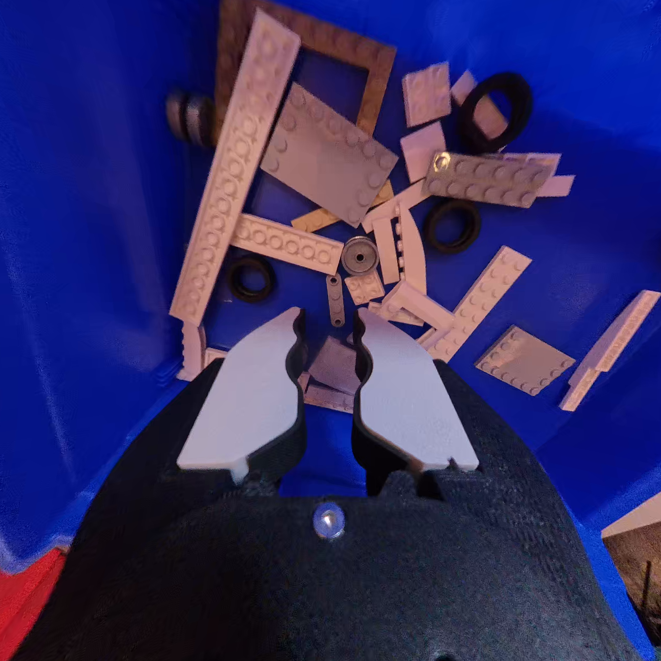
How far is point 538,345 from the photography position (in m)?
0.161

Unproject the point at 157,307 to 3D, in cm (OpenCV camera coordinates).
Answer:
(-8.5, -1.1, 13.6)

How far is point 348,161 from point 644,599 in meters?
3.437

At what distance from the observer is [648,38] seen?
98mm

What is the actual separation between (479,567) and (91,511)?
0.234 ft

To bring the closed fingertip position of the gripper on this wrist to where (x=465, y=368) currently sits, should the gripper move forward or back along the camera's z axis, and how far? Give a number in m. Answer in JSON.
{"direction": "forward", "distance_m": 0.030}

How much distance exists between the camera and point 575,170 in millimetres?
122

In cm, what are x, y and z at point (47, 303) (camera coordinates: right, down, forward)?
(-8.5, -0.8, 8.3)

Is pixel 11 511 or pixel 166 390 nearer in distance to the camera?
pixel 11 511

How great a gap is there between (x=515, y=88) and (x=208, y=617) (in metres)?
0.167

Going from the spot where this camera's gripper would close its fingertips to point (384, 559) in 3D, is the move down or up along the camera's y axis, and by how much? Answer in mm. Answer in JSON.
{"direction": "down", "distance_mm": 46}

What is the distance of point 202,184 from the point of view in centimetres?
12.9

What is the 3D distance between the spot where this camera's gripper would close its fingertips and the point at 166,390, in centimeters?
11.2

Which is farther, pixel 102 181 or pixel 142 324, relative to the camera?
pixel 142 324

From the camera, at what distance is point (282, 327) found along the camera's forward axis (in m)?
0.111

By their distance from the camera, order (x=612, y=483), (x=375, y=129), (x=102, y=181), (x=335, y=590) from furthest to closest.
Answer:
(x=612, y=483), (x=375, y=129), (x=102, y=181), (x=335, y=590)

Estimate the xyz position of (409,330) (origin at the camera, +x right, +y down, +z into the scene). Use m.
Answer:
(0.046, 0.000, 0.162)

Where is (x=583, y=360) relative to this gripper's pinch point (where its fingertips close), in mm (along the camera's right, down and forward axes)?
(153, 27, 24)

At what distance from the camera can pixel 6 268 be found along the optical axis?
70mm

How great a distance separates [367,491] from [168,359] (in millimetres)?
135

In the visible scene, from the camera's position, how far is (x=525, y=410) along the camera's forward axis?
190 millimetres

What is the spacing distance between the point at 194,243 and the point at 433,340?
133mm

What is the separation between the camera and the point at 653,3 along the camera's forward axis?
0.306 feet

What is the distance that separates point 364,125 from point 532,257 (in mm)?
104

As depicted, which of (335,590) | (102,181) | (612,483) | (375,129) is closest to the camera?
(335,590)

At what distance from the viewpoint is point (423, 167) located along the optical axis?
0.119m
